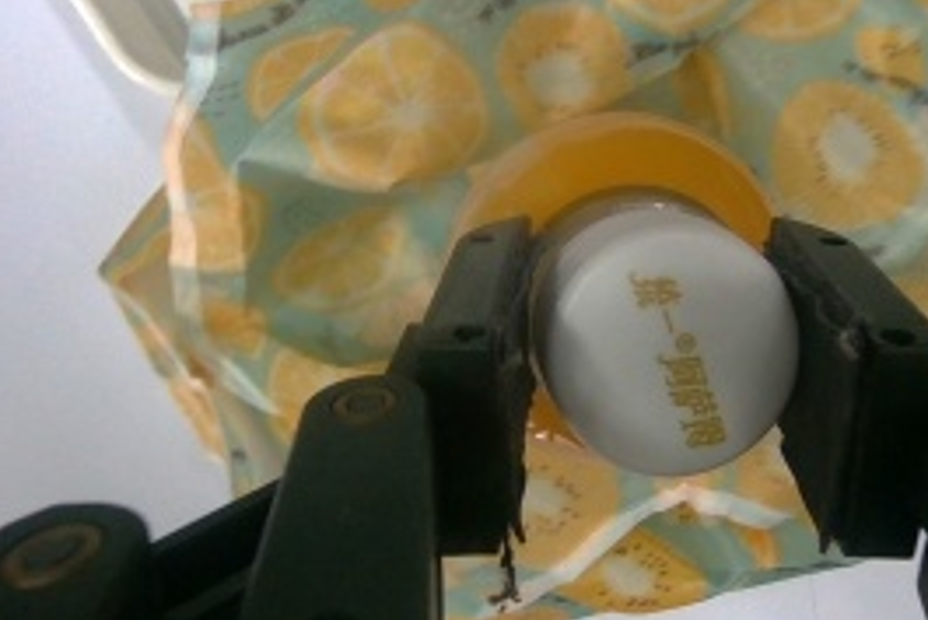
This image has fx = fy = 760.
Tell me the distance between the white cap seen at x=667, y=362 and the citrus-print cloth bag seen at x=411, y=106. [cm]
12.1 cm
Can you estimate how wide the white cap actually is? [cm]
3.0 cm
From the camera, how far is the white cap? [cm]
8.9 cm
